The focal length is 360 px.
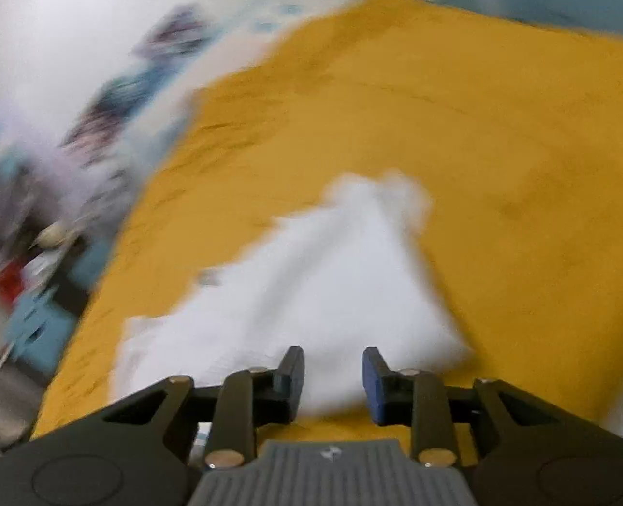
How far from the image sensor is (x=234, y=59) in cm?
177.0

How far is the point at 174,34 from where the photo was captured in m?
1.672

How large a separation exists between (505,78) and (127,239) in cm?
136.0

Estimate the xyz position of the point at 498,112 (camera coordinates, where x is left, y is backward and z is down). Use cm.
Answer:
(-23.2, -38.5, -18.0)

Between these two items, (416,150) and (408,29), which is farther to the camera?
(408,29)

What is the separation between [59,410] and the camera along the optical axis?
73.1cm

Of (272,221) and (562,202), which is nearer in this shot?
(562,202)

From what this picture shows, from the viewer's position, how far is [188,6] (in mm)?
1574

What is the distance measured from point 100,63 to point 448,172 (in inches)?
88.88

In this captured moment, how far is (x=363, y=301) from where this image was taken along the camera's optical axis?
0.310 meters

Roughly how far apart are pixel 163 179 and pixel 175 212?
404 mm

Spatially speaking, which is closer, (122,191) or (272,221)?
(272,221)

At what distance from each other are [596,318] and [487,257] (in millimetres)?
106

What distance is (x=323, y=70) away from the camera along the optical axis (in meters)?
1.213

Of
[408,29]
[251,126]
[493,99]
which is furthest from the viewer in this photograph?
[251,126]

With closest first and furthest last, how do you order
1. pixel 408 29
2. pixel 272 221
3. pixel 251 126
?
pixel 272 221, pixel 408 29, pixel 251 126

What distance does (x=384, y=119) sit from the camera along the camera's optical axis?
0.595 meters

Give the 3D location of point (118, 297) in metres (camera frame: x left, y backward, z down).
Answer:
(0.574, -0.952, 0.126)

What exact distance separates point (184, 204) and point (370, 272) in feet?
3.218

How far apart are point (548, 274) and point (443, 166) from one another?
8.37 inches

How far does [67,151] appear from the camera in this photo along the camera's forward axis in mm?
2024

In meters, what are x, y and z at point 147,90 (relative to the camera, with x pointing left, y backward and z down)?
(1.000, -1.862, -0.983)

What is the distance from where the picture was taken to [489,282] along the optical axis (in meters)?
0.242
